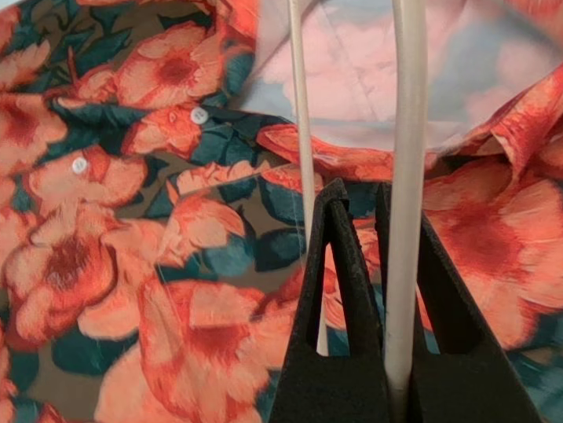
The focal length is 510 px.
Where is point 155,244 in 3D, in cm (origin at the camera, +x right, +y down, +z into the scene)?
(-7.6, 2.0, 31.6)

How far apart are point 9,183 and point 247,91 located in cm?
19.9

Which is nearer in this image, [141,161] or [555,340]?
[555,340]

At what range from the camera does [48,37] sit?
47.4 centimetres

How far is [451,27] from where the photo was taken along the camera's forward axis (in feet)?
1.01

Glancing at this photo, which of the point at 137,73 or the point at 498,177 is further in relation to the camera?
the point at 137,73

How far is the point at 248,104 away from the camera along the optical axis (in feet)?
1.12

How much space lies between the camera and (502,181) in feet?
0.81

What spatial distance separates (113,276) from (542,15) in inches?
11.50

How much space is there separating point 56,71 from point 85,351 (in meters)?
0.26

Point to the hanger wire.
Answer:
[408,91]

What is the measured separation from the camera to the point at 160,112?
358 millimetres

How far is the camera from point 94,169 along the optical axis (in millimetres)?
374

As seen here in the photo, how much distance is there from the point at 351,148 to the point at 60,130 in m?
0.24

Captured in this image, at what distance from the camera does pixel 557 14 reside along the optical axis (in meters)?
0.26

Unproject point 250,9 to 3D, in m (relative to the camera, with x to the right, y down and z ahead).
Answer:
(-0.021, -0.142, 0.360)

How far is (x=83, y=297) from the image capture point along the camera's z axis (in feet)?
1.05

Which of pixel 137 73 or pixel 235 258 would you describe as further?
pixel 137 73
